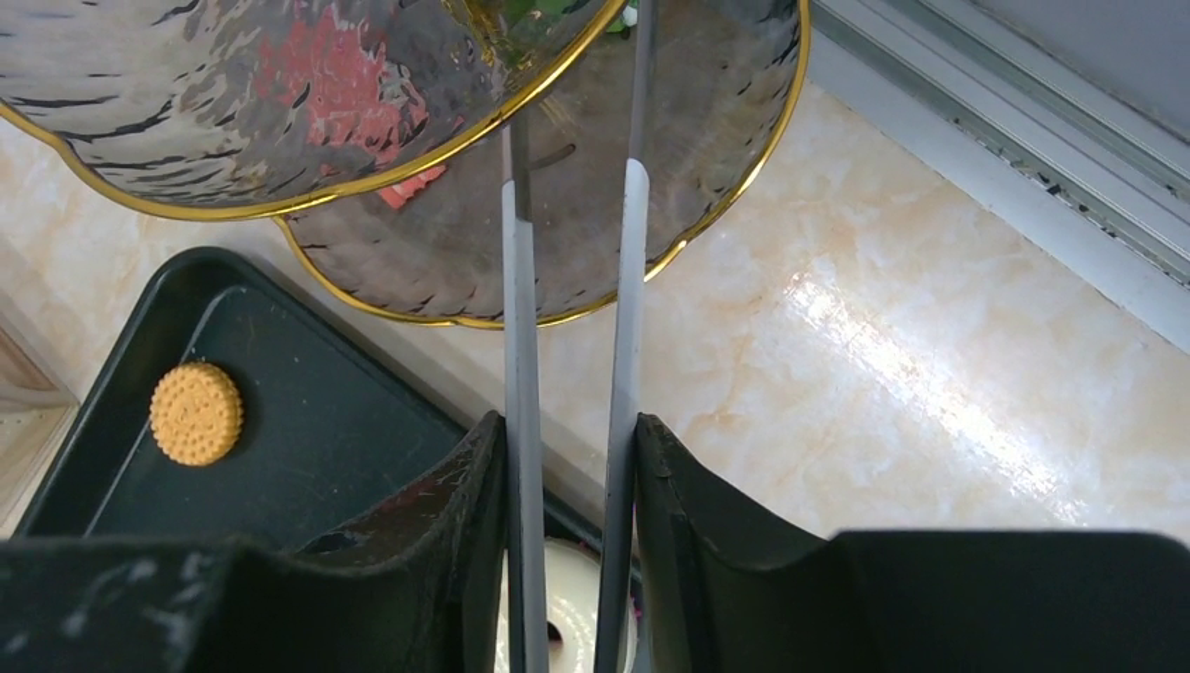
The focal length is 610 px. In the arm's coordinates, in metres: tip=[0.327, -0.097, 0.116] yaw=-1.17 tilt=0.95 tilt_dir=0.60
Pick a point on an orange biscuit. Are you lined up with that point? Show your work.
Orange biscuit: at (195, 410)
Where the gripper would land if it went straight down: (650, 404)
Gap right in the picture ≈ -0.214 m
Gap up in the picture ≈ -0.005 m
Picture right, in the arm's axes = (cos(yaw), sin(yaw)) = (cos(-1.17), sin(-1.17)) = (0.390, -0.921)
Picture up, in the arm's axes = (-sin(yaw), cos(yaw)) = (0.921, 0.390)
Move = gap right · picture right + gap up · picture up = -0.214 · (0.390, -0.921) + (-0.005) · (0.921, 0.390) = (-0.088, 0.195) m
New position = tip + move = (0.327, -0.097) + (-0.088, 0.195) = (0.239, 0.098) m
Distance to move = √((-0.088)² + 0.195²) = 0.214 m
Lined up (within 0.02 m)? 0.214 ≥ 0.02, so no
